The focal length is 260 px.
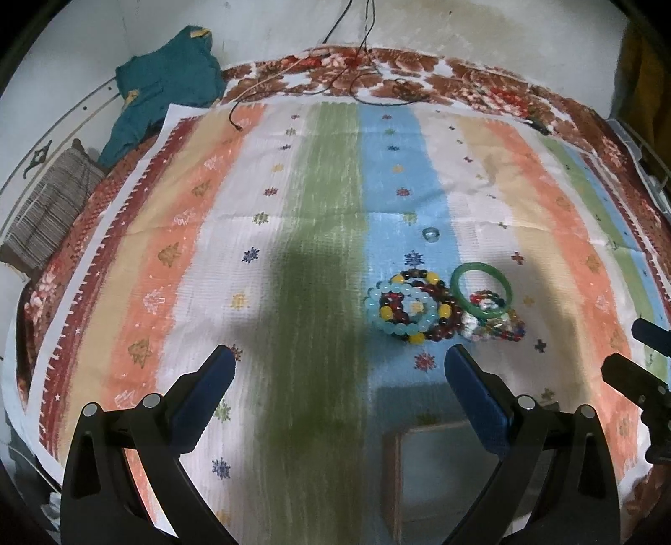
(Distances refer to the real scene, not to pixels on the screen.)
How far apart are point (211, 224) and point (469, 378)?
341 mm

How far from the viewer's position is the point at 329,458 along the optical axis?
177 millimetres

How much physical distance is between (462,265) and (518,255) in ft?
0.303

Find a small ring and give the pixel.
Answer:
(430, 234)

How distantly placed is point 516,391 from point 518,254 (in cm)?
17.7

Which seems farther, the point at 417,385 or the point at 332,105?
the point at 332,105

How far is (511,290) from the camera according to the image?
0.255 metres

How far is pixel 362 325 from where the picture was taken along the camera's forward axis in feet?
0.803

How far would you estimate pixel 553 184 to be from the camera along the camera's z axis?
14.52 inches

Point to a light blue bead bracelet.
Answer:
[398, 310]

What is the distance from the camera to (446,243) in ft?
0.964

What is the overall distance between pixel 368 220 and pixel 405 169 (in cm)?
13.0

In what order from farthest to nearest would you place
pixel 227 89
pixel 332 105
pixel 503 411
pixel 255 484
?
1. pixel 227 89
2. pixel 332 105
3. pixel 255 484
4. pixel 503 411

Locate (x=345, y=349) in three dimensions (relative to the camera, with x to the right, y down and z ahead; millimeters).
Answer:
(5, 67, 232)

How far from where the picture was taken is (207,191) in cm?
35.7

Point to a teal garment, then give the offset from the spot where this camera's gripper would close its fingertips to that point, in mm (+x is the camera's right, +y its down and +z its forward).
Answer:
[167,96], offset (-494, -551, 343)

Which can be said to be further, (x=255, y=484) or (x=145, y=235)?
(x=145, y=235)

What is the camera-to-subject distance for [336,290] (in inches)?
10.40

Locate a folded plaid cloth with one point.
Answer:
(45, 209)

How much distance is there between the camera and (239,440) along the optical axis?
182 millimetres

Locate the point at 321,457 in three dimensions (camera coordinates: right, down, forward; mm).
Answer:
(-16, 151, 177)
